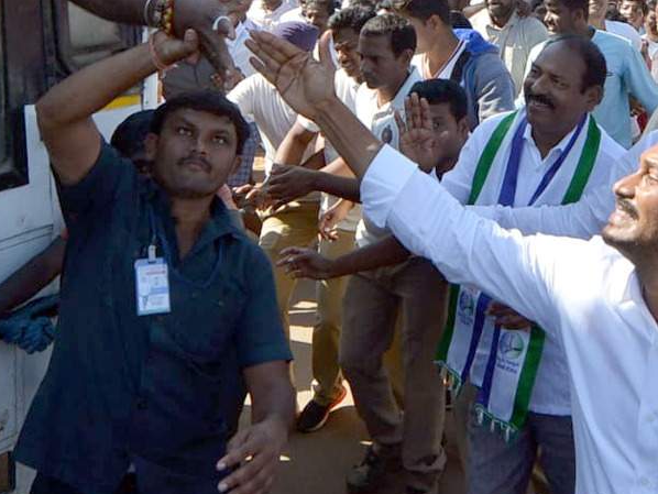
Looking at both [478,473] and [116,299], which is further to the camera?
[478,473]

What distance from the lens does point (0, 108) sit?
142 inches

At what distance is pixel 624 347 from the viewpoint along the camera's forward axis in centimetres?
232

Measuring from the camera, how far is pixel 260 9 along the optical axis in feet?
32.9

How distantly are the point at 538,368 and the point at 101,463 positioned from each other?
1.21 meters

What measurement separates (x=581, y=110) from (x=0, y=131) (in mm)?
1695

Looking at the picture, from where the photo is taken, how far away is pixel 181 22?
2.38m

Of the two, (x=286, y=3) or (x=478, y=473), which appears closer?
(x=478, y=473)

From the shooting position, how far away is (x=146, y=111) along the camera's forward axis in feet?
12.5

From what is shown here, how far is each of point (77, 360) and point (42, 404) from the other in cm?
15

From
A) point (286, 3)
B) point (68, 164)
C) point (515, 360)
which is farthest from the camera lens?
point (286, 3)

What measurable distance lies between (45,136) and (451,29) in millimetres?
2974

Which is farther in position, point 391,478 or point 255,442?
point 391,478

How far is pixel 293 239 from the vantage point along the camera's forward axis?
218 inches

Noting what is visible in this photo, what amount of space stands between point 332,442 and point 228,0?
3.25m

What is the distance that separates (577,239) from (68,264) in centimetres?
123

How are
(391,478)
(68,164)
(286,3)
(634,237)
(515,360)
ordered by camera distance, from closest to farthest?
(634,237) < (68,164) < (515,360) < (391,478) < (286,3)

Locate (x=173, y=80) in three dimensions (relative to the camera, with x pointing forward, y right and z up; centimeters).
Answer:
(629, -79, 85)

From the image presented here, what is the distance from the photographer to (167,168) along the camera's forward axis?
9.23 feet

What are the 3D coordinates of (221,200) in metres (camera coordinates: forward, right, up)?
(2.97, -0.26, 0.11)

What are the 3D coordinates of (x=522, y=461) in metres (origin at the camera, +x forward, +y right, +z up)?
(3.36, 0.53, -0.59)

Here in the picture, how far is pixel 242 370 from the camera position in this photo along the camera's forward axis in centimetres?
286

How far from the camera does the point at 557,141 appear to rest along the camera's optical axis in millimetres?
3507
